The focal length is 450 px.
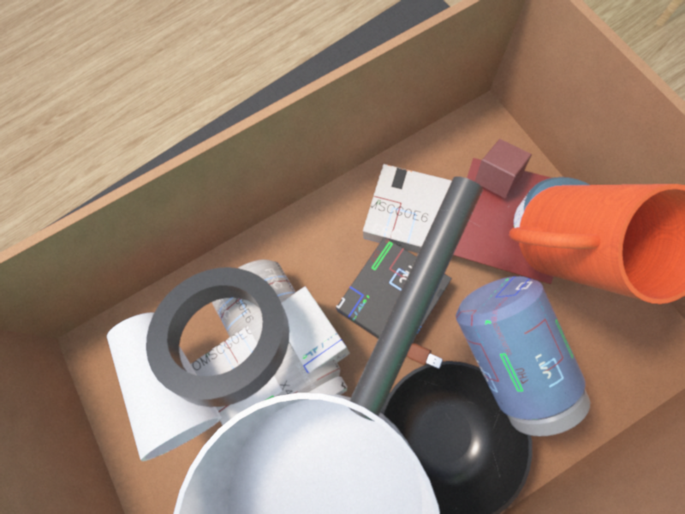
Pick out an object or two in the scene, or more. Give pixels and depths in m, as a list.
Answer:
- bowl [461,438]: 0.437 m
- block [502,168]: 0.432 m
- cup [151,397]: 0.350 m

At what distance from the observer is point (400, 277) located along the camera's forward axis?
1.512ft

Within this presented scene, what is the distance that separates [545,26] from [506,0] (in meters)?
0.046

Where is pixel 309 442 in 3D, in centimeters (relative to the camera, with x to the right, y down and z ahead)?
(-2.8, 15.6, 37.5)

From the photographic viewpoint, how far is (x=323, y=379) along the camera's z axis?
39.8 centimetres

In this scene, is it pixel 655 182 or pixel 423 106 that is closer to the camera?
pixel 655 182

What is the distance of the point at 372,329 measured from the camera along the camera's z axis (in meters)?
0.447

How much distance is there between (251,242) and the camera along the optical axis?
1.683 feet

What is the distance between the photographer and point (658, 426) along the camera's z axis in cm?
39.7

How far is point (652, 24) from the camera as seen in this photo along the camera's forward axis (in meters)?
1.587

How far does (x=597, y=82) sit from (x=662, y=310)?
245 millimetres

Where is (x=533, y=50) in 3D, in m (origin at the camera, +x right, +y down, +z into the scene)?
(0.192, -0.208, 0.450)

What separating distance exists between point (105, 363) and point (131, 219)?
0.633 feet

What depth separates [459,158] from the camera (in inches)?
20.75

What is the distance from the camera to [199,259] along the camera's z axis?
51.1cm

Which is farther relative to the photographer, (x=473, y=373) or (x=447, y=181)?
(x=447, y=181)

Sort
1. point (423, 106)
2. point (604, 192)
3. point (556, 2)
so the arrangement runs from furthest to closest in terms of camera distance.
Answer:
point (423, 106), point (556, 2), point (604, 192)

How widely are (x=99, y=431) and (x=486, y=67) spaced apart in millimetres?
570
